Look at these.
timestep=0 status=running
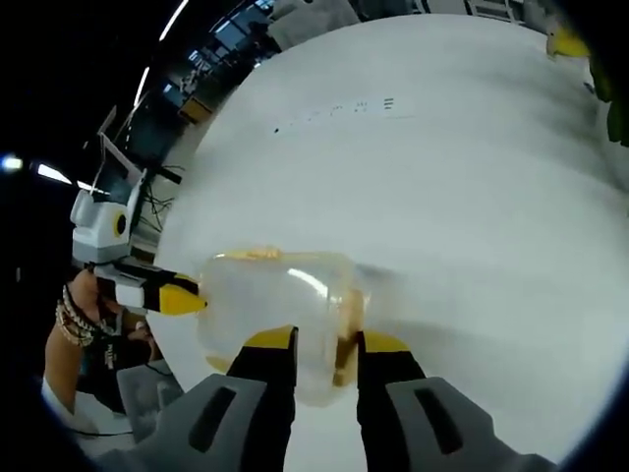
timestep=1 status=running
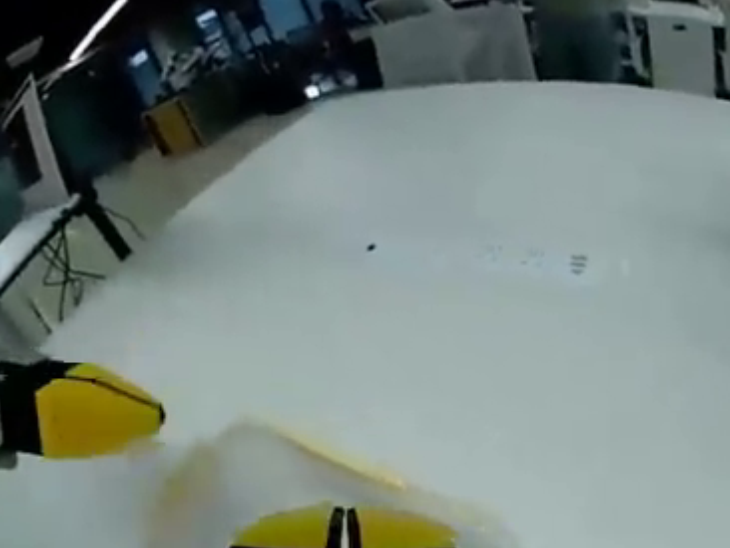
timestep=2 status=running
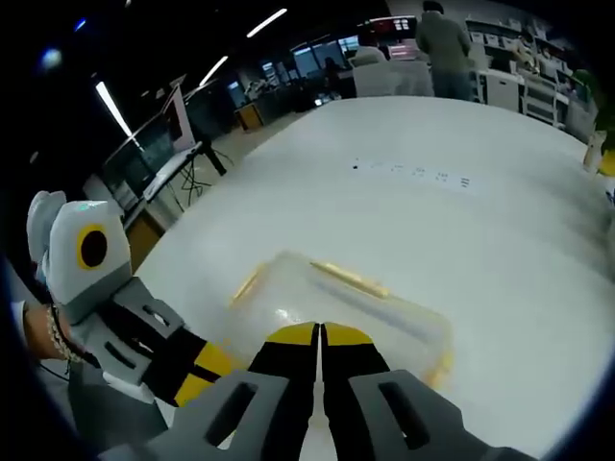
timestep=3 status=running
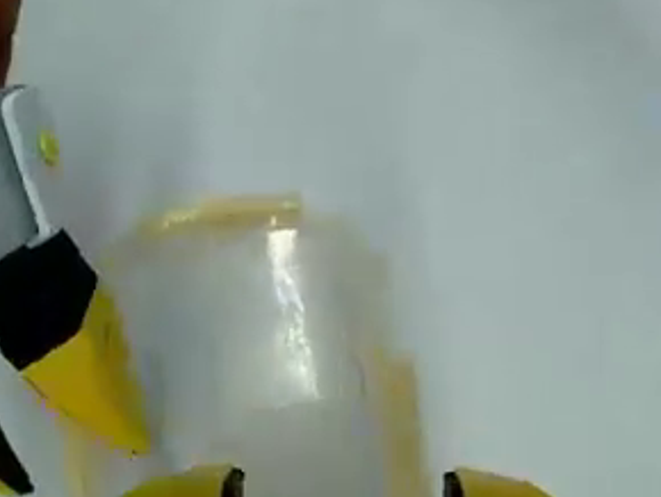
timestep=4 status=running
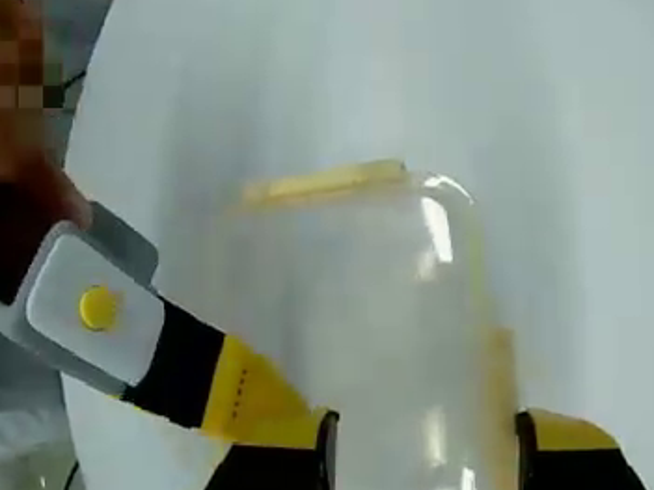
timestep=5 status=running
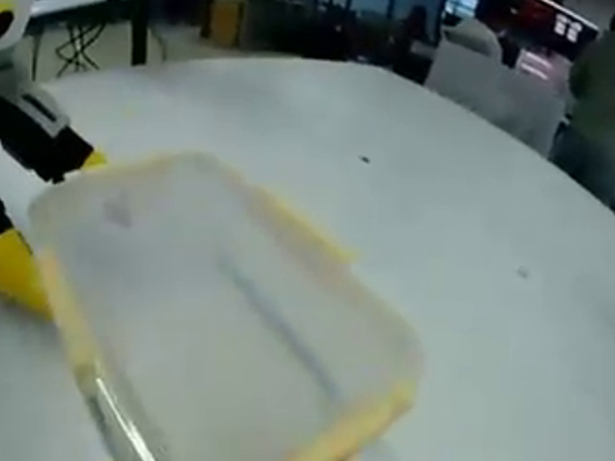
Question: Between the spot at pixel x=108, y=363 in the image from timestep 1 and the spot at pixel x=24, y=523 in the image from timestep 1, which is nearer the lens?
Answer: the spot at pixel x=24, y=523 in the image from timestep 1

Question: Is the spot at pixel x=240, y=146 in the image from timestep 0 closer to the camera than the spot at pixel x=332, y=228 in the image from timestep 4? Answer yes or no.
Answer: no

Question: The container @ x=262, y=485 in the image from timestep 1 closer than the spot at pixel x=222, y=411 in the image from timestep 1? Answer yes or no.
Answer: yes

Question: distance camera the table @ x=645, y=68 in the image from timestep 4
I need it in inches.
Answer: 6.3 in

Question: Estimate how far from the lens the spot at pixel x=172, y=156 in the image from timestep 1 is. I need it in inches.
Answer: 192.3 in

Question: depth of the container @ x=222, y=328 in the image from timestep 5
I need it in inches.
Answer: 7.5 in

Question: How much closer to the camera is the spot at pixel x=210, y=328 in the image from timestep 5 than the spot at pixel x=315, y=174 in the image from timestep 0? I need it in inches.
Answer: 2.8 in

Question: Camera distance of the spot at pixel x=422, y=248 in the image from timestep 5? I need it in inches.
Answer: 12.7 in

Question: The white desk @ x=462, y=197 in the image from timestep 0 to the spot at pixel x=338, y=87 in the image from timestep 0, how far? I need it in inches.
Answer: 11.7 in

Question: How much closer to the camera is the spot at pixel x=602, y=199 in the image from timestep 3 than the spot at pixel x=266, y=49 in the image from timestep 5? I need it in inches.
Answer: 187.4 in

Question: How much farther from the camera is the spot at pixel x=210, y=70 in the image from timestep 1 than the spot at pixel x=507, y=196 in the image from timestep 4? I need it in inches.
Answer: 174.3 in

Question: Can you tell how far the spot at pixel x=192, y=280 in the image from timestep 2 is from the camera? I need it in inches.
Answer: 13.0 in

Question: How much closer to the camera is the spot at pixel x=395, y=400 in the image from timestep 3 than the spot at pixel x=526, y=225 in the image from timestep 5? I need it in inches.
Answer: 8.6 in

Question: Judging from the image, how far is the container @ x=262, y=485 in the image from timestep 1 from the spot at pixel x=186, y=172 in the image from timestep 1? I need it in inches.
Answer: 170.5 in

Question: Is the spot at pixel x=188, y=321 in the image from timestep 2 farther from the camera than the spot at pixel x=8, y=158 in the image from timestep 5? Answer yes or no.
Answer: no

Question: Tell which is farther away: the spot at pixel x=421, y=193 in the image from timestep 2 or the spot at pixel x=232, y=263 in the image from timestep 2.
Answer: the spot at pixel x=232, y=263 in the image from timestep 2

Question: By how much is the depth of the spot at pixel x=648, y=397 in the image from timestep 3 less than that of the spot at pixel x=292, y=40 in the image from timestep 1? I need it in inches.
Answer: 164.9 in

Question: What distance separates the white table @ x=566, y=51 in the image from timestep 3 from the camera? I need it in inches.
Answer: 11.8 in

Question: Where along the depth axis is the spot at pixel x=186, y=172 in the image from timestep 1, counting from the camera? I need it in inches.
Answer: 158.4 in

